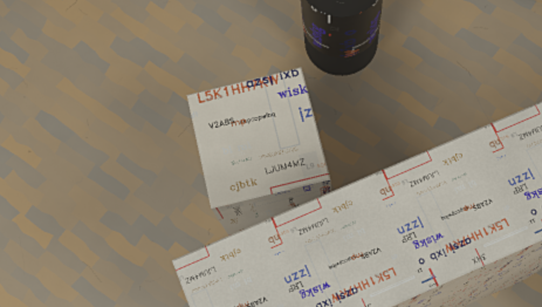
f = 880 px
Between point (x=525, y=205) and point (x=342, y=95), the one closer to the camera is point (x=525, y=205).
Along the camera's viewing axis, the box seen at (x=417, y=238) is 0.367 m out.
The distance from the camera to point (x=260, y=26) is 0.729 m.
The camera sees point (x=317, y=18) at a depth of 0.617 m.
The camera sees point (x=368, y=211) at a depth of 0.372 m.
